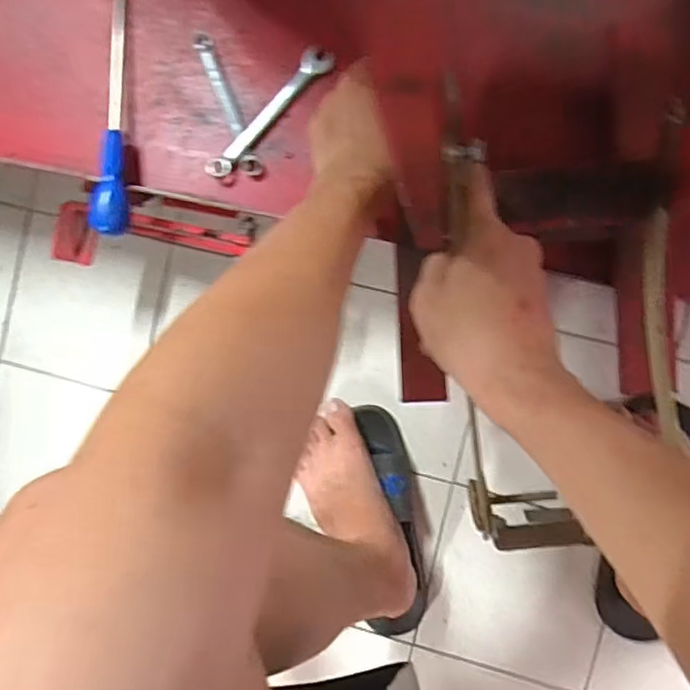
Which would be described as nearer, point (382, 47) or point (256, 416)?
point (256, 416)

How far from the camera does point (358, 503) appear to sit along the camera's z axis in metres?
0.65

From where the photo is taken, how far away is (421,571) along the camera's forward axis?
71.8 centimetres

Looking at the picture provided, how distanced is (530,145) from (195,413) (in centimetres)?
39.2

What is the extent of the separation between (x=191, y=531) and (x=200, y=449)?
0.097ft

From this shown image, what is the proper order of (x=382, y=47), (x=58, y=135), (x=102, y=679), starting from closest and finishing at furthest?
(x=102, y=679)
(x=382, y=47)
(x=58, y=135)

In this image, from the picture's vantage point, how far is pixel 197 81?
54.6 centimetres

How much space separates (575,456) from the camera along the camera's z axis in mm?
263

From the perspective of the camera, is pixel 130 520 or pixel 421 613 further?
pixel 421 613

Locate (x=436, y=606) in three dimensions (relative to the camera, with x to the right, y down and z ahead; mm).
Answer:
(108, 309, 720)

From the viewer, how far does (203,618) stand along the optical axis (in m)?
0.17

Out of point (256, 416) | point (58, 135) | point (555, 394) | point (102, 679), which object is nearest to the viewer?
point (102, 679)

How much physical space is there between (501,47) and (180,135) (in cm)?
29.2

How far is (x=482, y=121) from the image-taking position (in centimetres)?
50.3

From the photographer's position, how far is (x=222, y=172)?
543mm

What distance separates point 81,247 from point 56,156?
0.300 ft

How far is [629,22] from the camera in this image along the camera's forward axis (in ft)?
1.60

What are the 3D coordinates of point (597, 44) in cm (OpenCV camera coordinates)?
(20.4, -24.3, 49.3)

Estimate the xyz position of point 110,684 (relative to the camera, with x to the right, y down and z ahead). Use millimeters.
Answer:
(-58, 85, 152)

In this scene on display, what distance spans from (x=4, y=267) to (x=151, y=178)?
319mm

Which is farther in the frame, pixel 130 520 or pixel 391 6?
pixel 391 6

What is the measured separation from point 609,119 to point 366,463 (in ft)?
1.32

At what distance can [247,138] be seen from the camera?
0.54 metres
